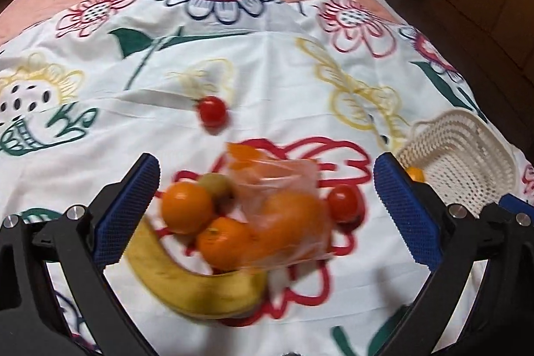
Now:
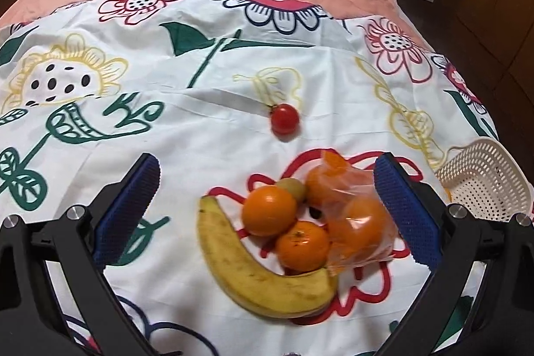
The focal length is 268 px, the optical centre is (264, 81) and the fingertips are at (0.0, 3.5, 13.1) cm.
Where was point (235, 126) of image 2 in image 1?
[163, 124]
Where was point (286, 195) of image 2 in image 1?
[198, 191]
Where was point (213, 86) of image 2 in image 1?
[143, 87]
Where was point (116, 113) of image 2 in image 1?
[58, 124]
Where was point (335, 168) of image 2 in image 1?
[243, 160]
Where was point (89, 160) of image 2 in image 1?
[29, 169]
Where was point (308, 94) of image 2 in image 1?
[240, 83]
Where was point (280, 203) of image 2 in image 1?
[191, 199]
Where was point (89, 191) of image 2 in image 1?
[29, 196]
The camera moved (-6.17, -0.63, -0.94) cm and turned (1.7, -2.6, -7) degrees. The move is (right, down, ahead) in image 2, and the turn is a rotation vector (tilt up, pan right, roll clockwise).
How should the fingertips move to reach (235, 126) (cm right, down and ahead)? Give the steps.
Same point in image 1: (163, 124)
Lens distortion: too large to triangulate
Depth ≈ 25.2 cm
Right of the camera = (x - centre x) × depth / focal length = (235 - 264) × 25.2 / 268 = -2.7 cm
Down from the camera = (y - centre y) × depth / focal length = (126 - 81) × 25.2 / 268 = 4.2 cm
Offset = (right, down, depth) - fingertips = (-2.7, 4.2, 25.2) - (0.0, 3.5, 13.1) = (-2.7, 0.7, 12.1) cm
Would the fingertips close on that exact spot? no
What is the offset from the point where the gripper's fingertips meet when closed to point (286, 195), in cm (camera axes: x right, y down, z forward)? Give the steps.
Same point in image 1: (198, 191)
Lens distortion: too large to triangulate
Depth ≈ 17.8 cm
Right of the camera ≈ 1.6 cm
Down from the camera ≈ 8.1 cm
Offset = (right, down, depth) - fingertips = (1.6, 8.1, 17.8) - (0.0, 3.5, 13.1) = (1.6, 4.6, 4.7) cm
Would the fingertips close on that exact spot? no
